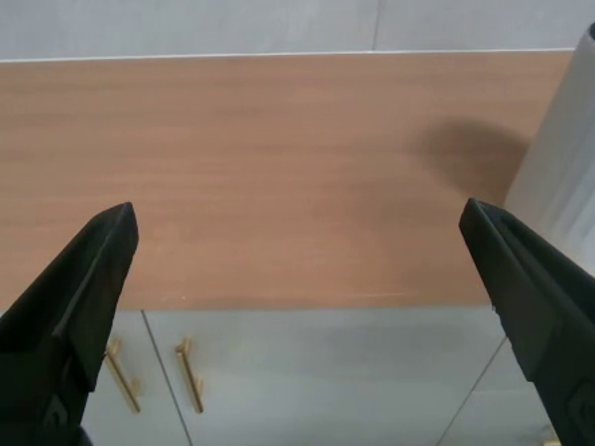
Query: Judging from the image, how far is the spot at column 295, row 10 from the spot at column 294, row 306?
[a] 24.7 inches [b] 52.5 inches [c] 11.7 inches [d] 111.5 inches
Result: a
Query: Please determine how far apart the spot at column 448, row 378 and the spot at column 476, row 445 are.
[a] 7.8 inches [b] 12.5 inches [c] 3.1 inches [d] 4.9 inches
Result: b
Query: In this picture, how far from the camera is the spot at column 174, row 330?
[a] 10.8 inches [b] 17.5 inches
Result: b
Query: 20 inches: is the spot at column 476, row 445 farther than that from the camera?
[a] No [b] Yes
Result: b
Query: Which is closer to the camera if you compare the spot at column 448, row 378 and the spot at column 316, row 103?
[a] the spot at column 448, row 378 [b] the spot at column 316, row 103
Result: a
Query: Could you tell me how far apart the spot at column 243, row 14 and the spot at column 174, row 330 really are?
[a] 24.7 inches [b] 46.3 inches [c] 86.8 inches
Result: a
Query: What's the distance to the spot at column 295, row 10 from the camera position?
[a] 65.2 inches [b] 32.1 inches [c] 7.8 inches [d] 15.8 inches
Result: b
